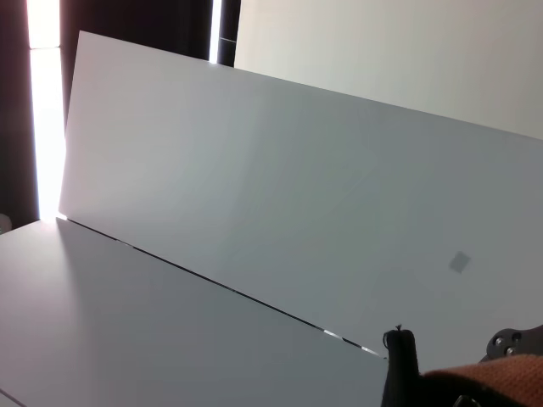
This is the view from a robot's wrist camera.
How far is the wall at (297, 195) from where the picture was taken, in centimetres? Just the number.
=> 82.6
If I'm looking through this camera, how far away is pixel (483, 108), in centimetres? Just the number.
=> 158.1
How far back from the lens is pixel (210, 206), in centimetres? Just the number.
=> 89.6
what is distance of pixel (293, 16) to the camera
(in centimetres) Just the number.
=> 177.5
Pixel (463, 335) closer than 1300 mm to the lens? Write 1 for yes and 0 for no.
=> 1
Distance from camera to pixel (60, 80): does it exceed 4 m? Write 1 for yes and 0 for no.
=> 0
